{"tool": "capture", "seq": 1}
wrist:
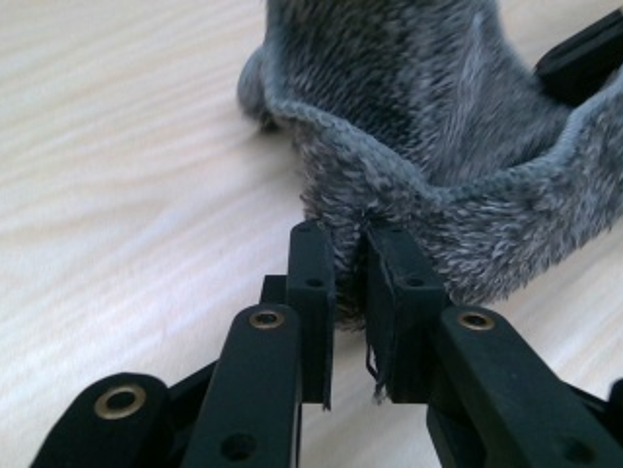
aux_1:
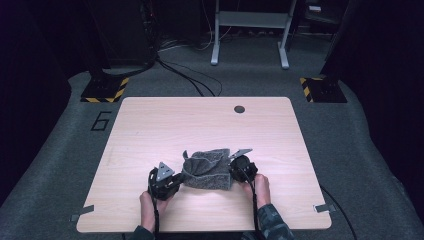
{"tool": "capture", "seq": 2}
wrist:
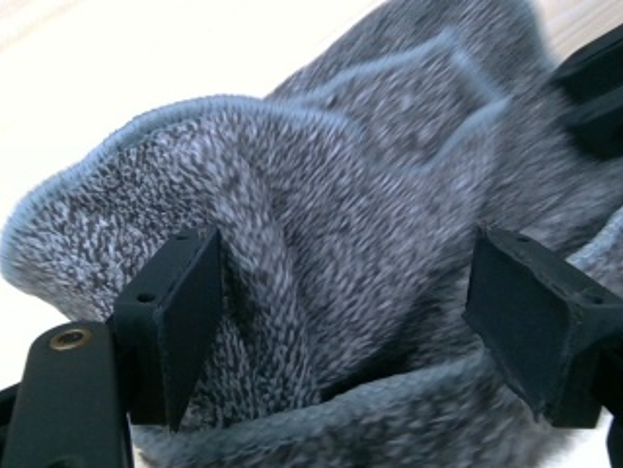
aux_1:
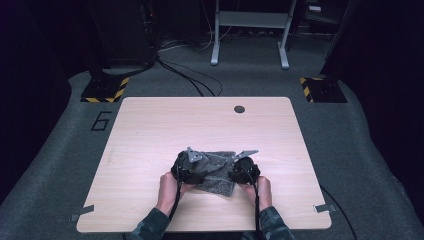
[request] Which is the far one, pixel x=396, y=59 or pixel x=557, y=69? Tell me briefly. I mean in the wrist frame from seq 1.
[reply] Pixel x=557, y=69, by depth.
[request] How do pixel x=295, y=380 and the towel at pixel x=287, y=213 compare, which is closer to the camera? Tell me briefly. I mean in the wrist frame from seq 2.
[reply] Pixel x=295, y=380.
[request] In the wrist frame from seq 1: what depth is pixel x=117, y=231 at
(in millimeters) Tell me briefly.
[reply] Approximately 160 mm.
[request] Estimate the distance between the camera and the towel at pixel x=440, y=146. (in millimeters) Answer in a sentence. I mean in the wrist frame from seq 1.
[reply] I'd say 164 mm.
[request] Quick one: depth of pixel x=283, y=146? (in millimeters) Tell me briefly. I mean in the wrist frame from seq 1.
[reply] Maybe 189 mm.
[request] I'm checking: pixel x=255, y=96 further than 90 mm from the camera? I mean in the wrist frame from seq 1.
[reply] yes
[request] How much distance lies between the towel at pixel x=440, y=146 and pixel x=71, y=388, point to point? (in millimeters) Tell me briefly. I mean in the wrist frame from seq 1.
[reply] 152 mm
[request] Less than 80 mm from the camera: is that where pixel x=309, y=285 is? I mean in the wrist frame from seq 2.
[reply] no
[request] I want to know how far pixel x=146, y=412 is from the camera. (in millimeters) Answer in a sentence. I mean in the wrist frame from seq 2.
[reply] Its depth is about 70 mm.
